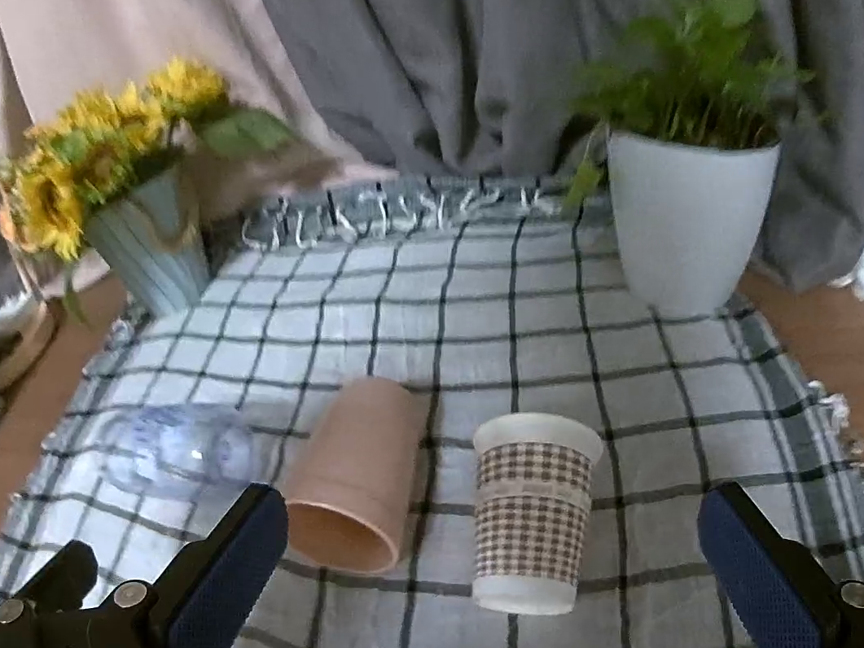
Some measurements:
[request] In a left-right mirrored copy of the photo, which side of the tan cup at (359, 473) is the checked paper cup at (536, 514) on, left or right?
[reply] Left.
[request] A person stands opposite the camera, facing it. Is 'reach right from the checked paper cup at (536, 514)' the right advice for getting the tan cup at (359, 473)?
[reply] Yes.
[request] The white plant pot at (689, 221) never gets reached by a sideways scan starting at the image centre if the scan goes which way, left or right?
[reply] Left.
